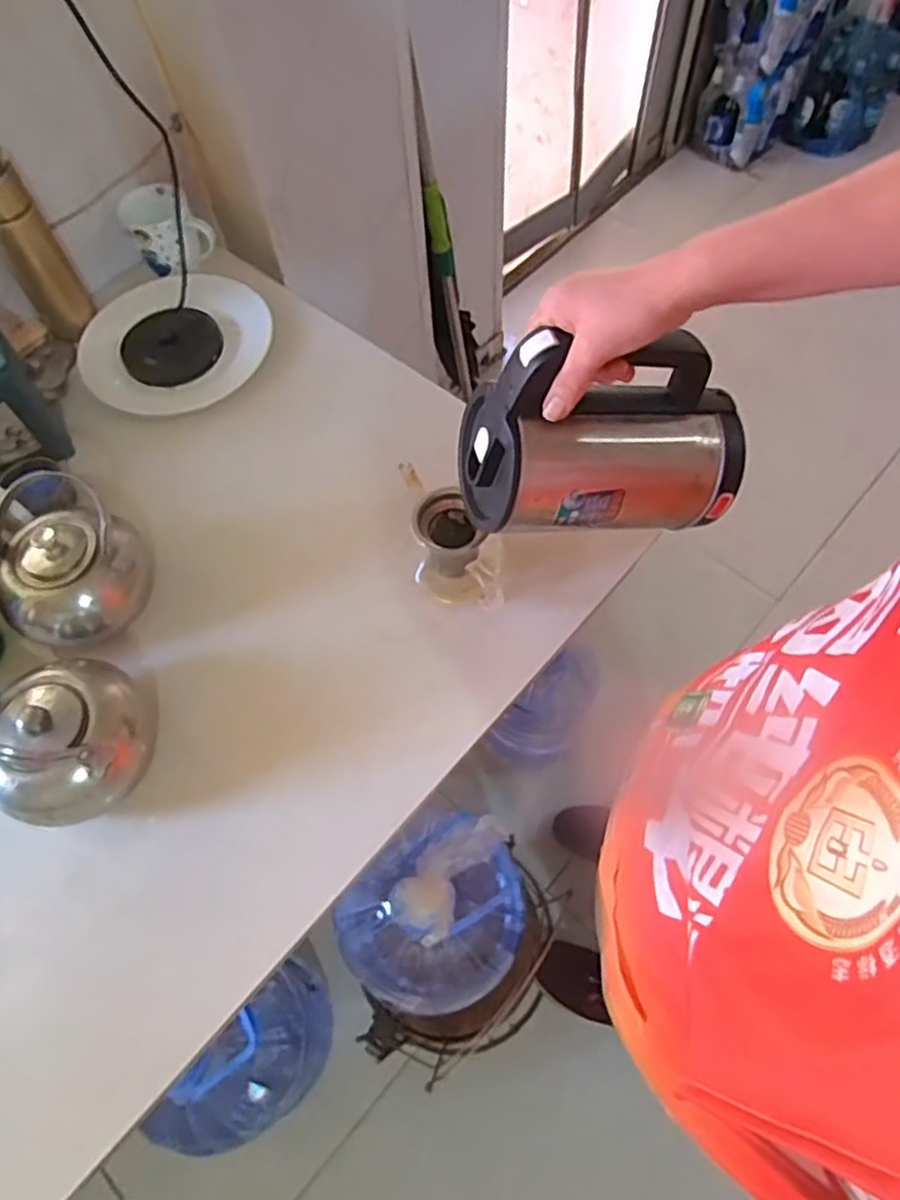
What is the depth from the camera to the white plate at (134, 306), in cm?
89.9
